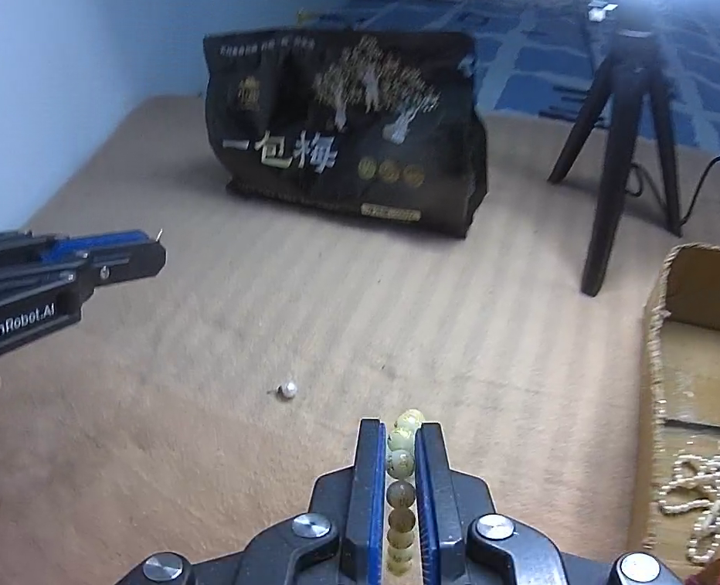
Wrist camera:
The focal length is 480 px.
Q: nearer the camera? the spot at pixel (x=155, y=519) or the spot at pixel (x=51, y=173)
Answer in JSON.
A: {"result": "spot at pixel (x=155, y=519)"}
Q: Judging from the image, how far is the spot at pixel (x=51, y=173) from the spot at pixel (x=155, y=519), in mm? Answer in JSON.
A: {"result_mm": 483}
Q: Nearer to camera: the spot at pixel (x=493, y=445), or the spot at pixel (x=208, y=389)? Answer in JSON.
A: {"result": "spot at pixel (x=493, y=445)"}
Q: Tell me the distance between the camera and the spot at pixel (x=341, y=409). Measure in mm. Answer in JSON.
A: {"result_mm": 264}
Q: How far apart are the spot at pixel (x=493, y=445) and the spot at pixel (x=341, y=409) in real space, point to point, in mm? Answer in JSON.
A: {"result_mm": 87}
